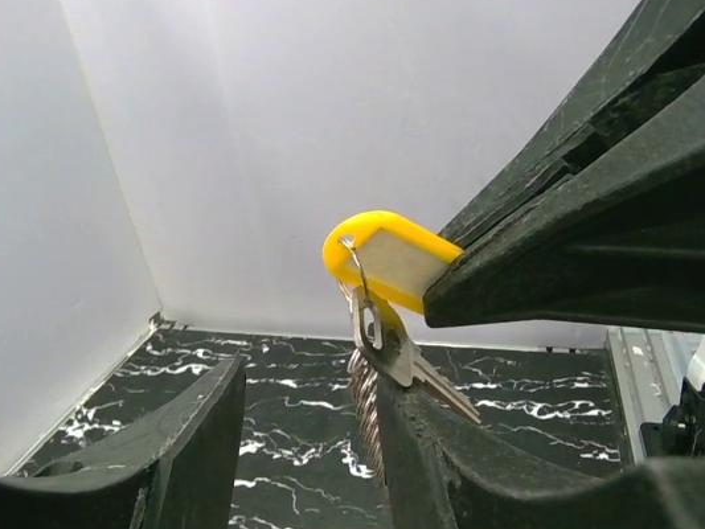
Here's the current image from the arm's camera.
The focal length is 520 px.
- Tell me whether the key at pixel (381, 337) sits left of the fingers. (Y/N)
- N
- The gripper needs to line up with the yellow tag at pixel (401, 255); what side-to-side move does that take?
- 2 cm right
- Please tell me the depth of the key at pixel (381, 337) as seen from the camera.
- about 13 cm
